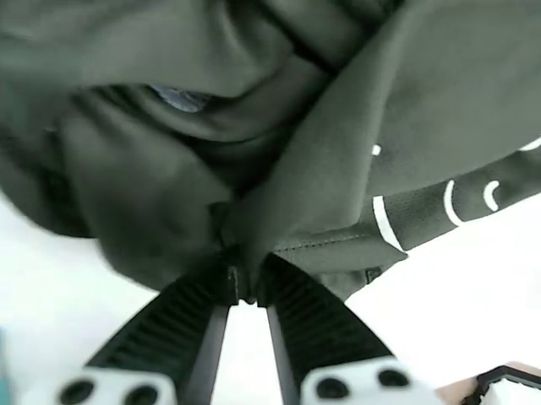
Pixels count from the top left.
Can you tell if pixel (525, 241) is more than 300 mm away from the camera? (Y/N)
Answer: N.
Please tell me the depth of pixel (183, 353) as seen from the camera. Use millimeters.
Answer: Estimated at 84 mm.
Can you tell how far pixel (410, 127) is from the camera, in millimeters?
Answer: Maybe 112 mm.
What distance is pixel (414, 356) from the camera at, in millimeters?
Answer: I'd say 209 mm.
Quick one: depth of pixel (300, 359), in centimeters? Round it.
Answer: Looks like 8 cm.
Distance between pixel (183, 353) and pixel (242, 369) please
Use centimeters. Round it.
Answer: Approximately 12 cm.
